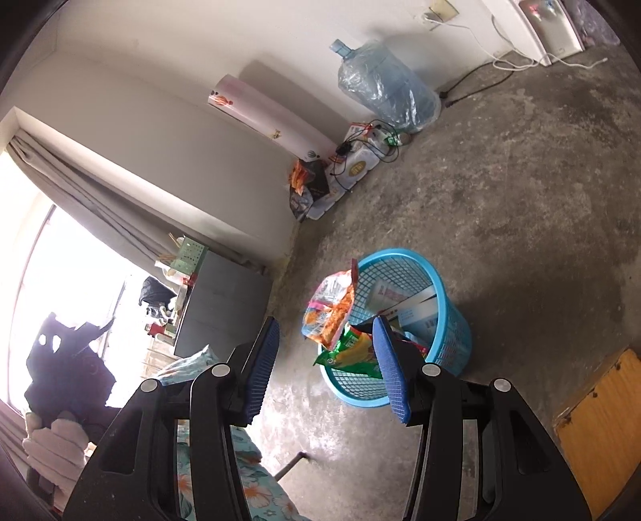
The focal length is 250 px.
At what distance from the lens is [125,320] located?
1697 millimetres

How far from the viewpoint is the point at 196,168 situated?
1.065 m

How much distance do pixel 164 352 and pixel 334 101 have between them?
2.415 metres

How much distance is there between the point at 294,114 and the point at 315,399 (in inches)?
49.47

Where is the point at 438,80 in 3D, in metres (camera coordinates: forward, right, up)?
(0.769, 0.477, 0.786)

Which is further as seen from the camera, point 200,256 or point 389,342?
point 200,256

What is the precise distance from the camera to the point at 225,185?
1149 millimetres

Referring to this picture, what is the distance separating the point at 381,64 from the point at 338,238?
0.694 metres

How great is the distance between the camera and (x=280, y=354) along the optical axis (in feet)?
3.075

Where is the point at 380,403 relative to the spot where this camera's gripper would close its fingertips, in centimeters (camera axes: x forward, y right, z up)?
(14.3, 6.5, -13.7)

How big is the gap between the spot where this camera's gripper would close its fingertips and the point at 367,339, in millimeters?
199

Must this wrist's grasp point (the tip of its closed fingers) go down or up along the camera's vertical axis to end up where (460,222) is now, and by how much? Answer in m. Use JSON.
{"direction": "up", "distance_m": 0.139}

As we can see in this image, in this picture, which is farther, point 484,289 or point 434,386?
point 484,289

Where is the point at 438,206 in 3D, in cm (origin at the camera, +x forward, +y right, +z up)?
(61.8, 30.3, 15.8)

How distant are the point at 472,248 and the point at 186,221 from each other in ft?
4.278

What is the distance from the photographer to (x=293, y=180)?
1053mm

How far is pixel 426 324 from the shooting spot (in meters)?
0.317

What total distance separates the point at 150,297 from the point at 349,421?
1.443m

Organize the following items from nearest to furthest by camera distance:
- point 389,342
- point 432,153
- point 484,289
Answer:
point 389,342, point 484,289, point 432,153

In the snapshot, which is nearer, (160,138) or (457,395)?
(457,395)

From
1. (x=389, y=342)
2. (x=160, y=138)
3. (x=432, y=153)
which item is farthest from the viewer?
(x=160, y=138)

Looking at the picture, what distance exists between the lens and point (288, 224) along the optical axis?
1324 mm

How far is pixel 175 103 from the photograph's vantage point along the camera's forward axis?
3.319 feet

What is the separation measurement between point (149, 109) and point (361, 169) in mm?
1223

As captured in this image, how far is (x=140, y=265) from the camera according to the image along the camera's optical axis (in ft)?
3.664

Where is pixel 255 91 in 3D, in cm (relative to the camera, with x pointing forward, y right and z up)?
(89.9, -32.6, 78.3)

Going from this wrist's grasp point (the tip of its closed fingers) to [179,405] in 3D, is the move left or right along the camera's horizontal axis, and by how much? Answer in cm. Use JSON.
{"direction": "left", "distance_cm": 5.0}
